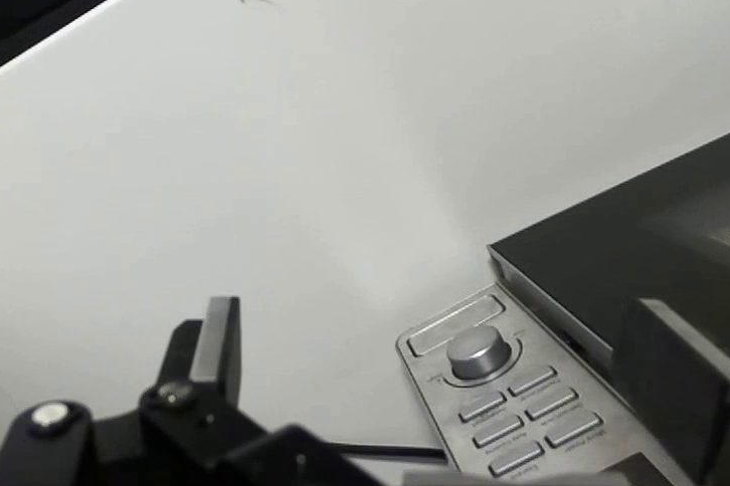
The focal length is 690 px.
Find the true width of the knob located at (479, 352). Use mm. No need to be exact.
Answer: 31
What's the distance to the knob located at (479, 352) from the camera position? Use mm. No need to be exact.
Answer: 359
